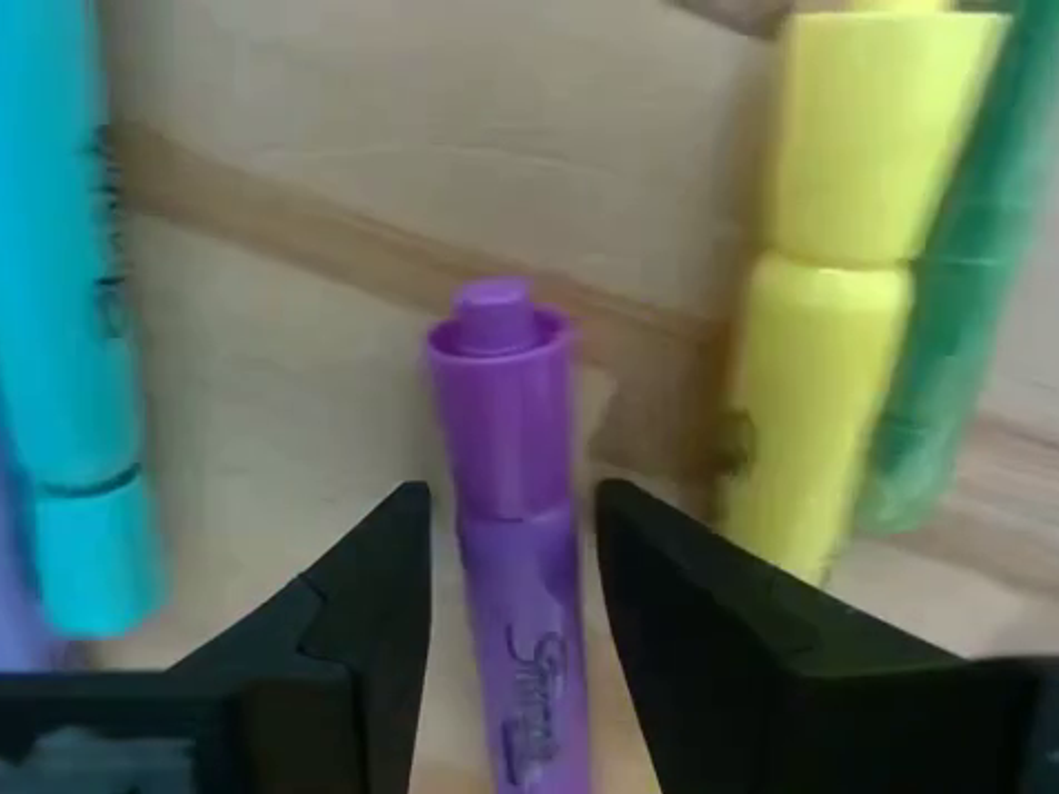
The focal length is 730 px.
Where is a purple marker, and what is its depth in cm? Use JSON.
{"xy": [499, 348], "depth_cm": 8.4}
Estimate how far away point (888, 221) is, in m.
0.072
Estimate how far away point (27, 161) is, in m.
0.076
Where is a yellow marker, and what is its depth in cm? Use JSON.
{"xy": [891, 58], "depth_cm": 6.5}
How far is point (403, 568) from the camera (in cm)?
7.8
